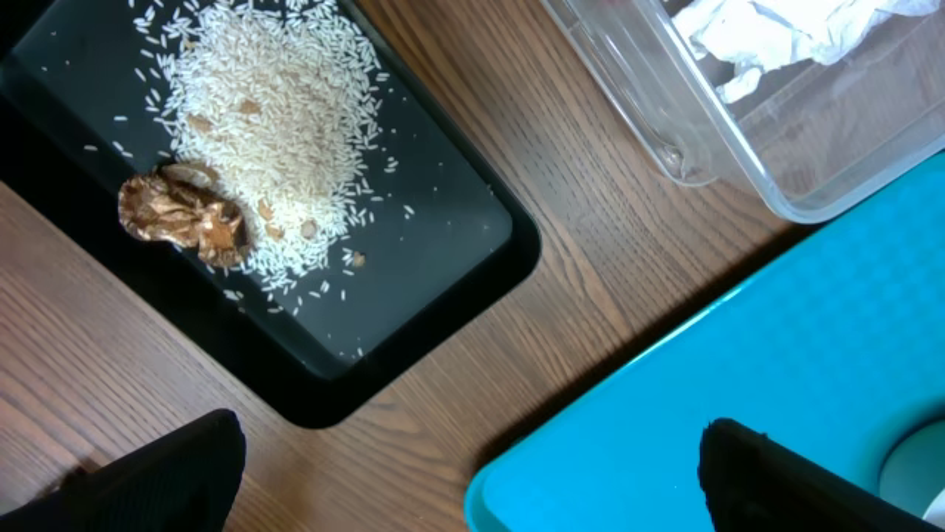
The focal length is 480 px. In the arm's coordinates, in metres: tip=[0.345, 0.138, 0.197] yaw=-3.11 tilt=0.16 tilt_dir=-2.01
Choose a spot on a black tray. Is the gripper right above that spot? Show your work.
Black tray: pixel (451, 257)
Spot straight below the gripper: (450, 219)
Offset right in the picture ≈ 0.000 m
Offset up in the picture ≈ -0.024 m
Picture right, in the arm's axes = (cos(yaw), sin(yaw)) = (cos(-3.11), sin(-3.11)) = (-1.000, -0.032)
Picture up, in the arm's axes = (-sin(yaw), cos(yaw)) = (0.032, -1.000)
Move = offset right · picture right + offset up · picture up = 0.000 · (-1.000, -0.032) + (-0.024) · (0.032, -1.000) = (-0.001, 0.024) m
Goal = tip + move = (0.345, 0.138) + (-0.001, 0.024) = (0.344, 0.162) m
Distance to move = √((-0.001)² + 0.024²) = 0.024 m
Lined up (within 0.02 m)? 0.024 ≥ 0.02, so no
